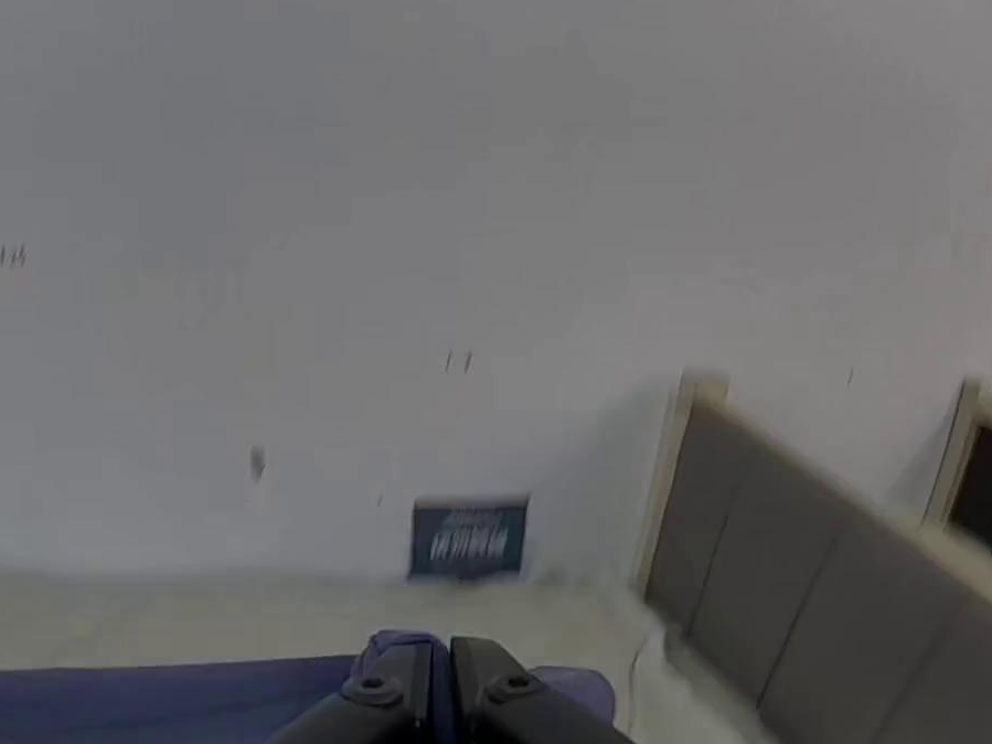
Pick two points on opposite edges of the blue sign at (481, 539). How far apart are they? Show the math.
Physical size: about 17.0 cm
Edges: (412, 541), (523, 538)
Size in the image = sqrt((523 - 412)^2 + (541 - 538)^2) = 111 px
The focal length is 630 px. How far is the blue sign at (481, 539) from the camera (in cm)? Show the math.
Distance = focal length * physical size / size in the image = 630 * 17.0 / 111 = 96.5 cm
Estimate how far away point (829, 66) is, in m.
0.81
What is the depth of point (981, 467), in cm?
106.2
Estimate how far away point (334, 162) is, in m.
0.73
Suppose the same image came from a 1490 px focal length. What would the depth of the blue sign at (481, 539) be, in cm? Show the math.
Distance = focal length * physical size / size in the image = 1490 * 17.0 / 111 = 228.2 cm
